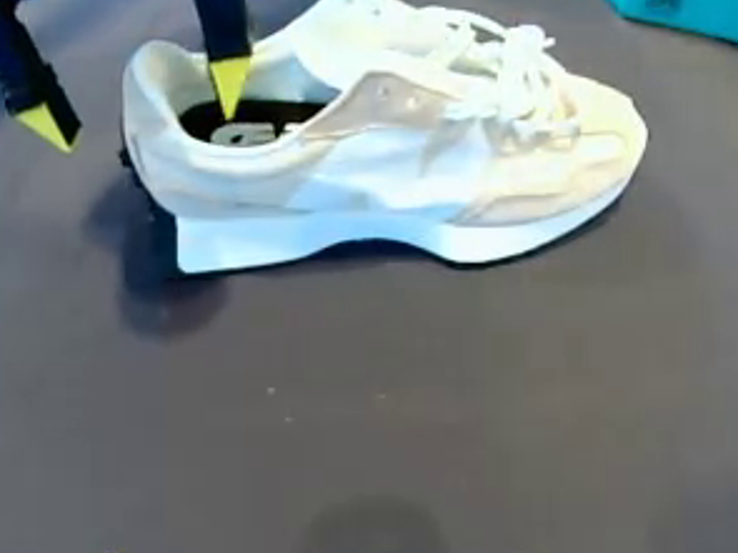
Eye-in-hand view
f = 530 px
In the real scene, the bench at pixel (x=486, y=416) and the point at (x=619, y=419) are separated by 73 mm, point to point.
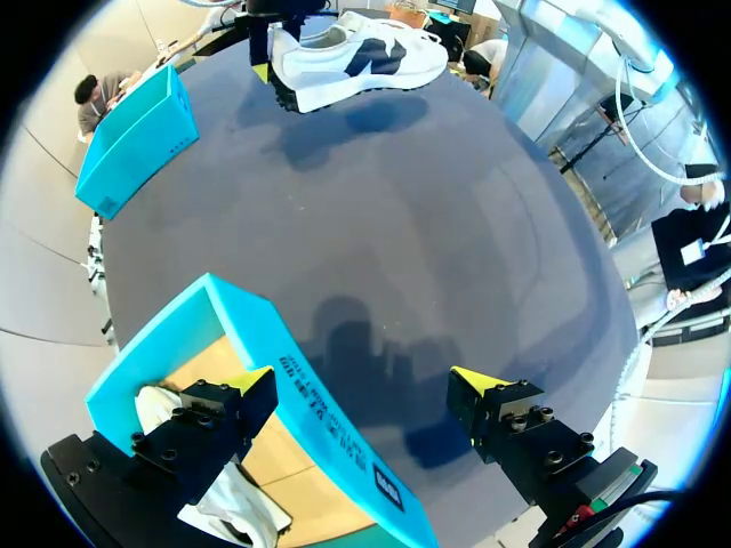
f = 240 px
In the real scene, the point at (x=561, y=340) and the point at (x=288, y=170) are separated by 531 mm, point to point.
